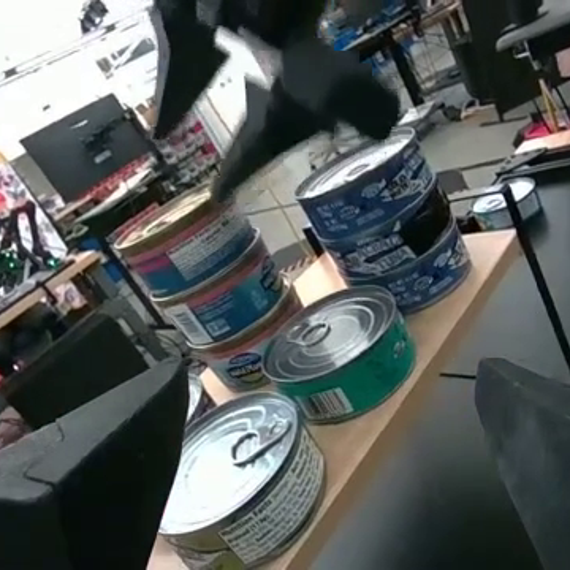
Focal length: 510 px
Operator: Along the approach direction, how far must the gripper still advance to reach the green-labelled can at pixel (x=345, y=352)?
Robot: About 14.4cm
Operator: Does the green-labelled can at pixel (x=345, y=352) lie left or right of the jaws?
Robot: Right
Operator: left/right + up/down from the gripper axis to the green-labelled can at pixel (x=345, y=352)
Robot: Right: 2.0cm / down: 6.7cm
